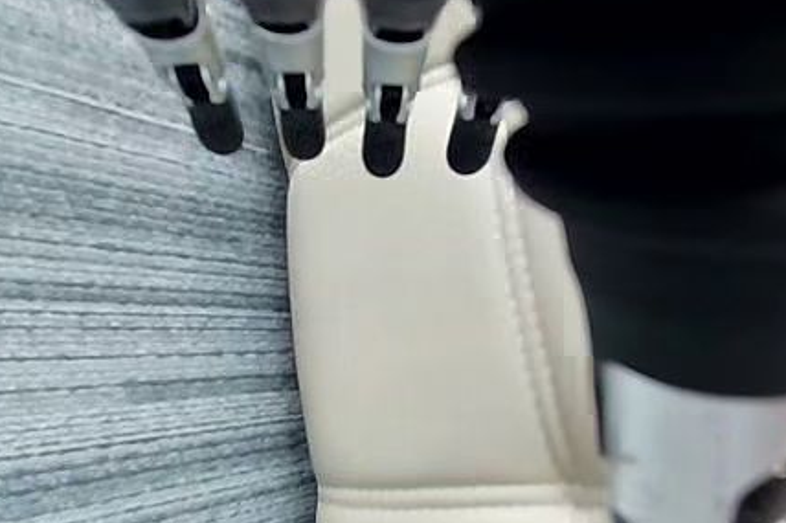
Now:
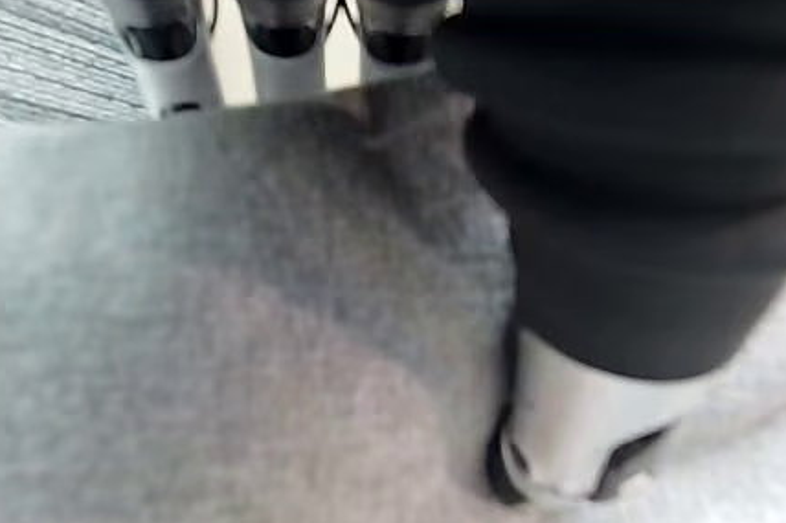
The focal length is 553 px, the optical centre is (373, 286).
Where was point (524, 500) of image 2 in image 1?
on the gripper
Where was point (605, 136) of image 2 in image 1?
on the gripper
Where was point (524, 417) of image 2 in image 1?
on the gripper
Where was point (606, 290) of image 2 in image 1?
on the gripper
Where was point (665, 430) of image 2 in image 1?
on the gripper
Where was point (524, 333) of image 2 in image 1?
on the gripper
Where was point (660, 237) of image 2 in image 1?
on the gripper
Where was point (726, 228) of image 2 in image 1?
on the gripper
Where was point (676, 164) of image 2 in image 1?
on the gripper
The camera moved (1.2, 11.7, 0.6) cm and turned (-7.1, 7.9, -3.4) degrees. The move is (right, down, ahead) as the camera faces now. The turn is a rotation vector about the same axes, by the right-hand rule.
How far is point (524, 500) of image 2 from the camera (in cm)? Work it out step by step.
Same point in image 1: it moves with the camera, so can't triangulate
Estimated depth ≈ 11.6 cm
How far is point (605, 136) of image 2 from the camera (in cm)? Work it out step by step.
Same point in image 1: it moves with the camera, so can't triangulate
Estimated depth ≈ 4.9 cm
